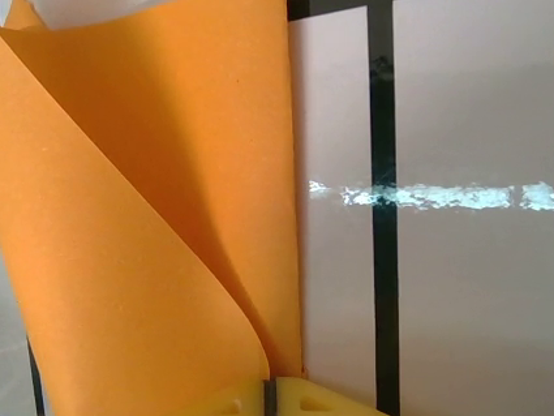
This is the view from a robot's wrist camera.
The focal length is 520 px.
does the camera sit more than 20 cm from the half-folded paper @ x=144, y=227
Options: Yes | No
No
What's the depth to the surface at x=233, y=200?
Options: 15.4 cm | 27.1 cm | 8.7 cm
8.7 cm
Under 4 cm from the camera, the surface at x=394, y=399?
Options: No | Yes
No
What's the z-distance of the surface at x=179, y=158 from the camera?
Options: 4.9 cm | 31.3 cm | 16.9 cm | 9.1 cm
9.1 cm
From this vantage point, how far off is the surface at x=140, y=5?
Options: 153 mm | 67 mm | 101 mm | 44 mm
101 mm
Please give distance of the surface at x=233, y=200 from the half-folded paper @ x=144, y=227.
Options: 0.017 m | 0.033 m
0.017 m
